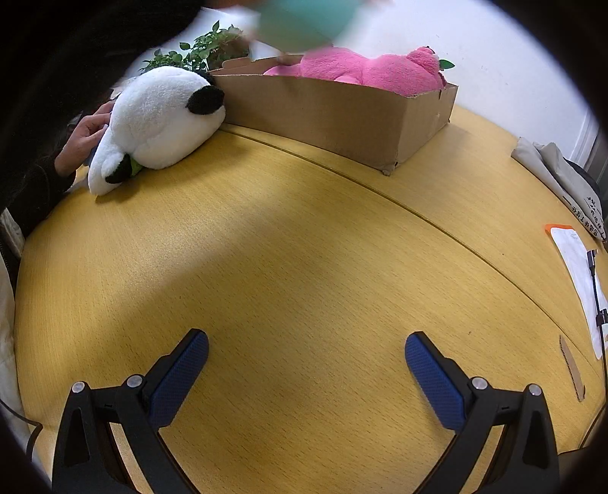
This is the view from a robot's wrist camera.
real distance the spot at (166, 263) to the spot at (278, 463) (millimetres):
143
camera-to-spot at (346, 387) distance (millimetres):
101
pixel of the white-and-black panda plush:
(159, 117)
